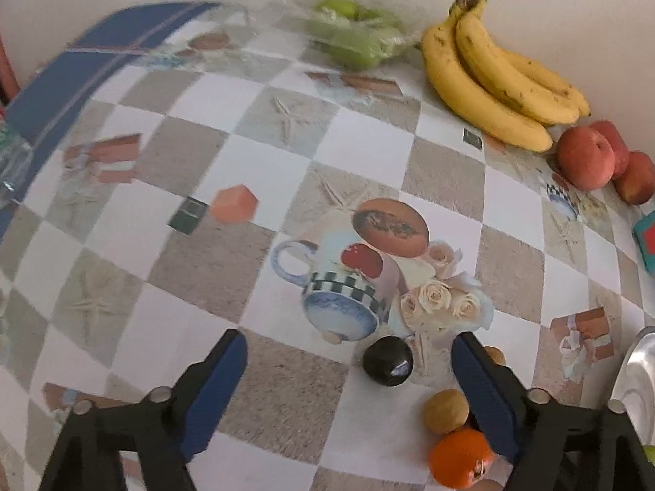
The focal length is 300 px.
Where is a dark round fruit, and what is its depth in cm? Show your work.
Location: (388, 362)
Opposite edges: (369, 376), (409, 347)
Apparent span = √((409 - 369)² + (376 - 347)²) = 49 px
True span ≈ 2.5 cm
Depth = focal length × true span / apparent span = 300 × 2.5 / 49 = 15.3 cm
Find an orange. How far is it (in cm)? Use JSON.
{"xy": [462, 455], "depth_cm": 12.1}
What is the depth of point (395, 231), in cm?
19.6
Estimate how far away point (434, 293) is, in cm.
18.4
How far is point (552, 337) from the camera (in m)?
0.185
